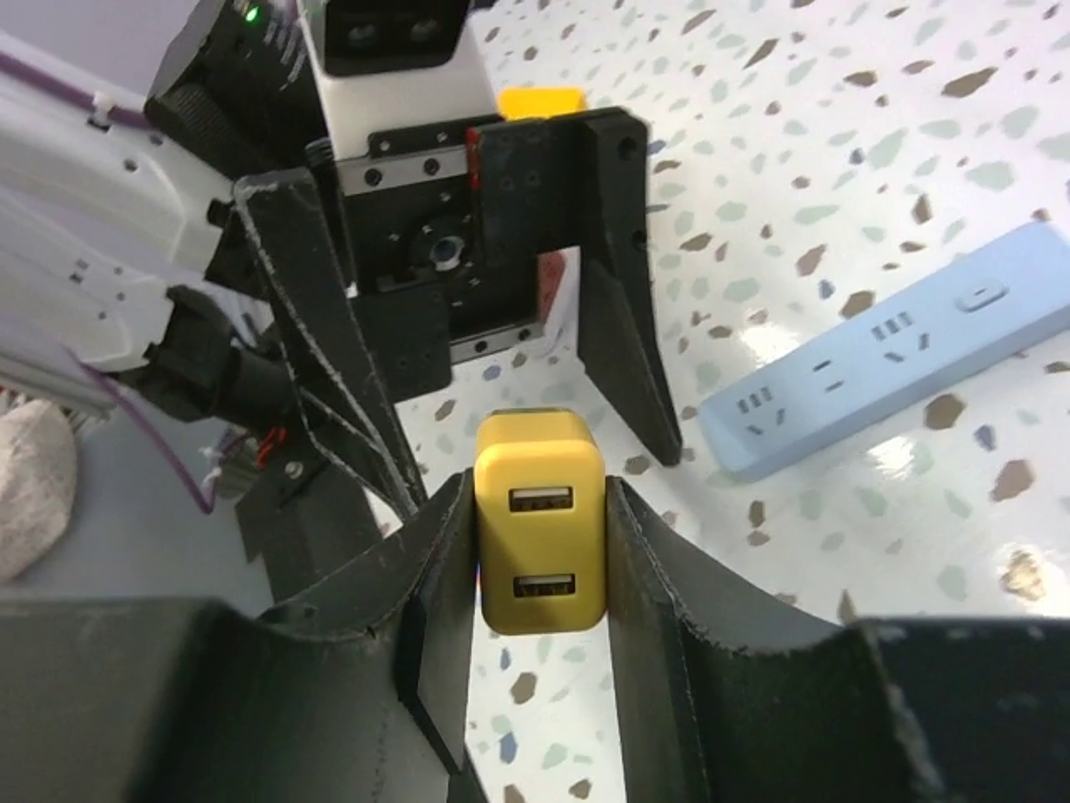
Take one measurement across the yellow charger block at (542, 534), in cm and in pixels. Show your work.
Physical size ≈ 4.6 cm
Edges: (535, 411), (549, 631)
Size in pixels = √((549 - 535)² + (631 - 411)²) = 220 px
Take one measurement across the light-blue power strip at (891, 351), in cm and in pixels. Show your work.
Physical size ≈ 4.8 cm
Edges: (869, 308), (916, 401)
Size in pixels = √((916 - 869)² + (401 - 308)²) = 104 px
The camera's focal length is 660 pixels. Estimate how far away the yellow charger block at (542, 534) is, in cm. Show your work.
Distance = focal length · physical size / size in pixels = 660 · 4.6 / 220 = 13.8 cm
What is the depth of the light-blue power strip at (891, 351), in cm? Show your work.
Distance = focal length · physical size / size in pixels = 660 · 4.8 / 104 = 30.5 cm
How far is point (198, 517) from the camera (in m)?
0.61
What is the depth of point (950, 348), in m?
0.28
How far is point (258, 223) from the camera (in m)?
0.18
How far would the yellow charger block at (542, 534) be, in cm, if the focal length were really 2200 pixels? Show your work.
Distance = focal length · physical size / size in pixels = 2200 · 4.6 / 220 = 46.0 cm
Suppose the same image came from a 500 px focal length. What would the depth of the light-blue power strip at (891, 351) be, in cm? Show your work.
Distance = focal length · physical size / size in pixels = 500 · 4.8 / 104 = 23.1 cm
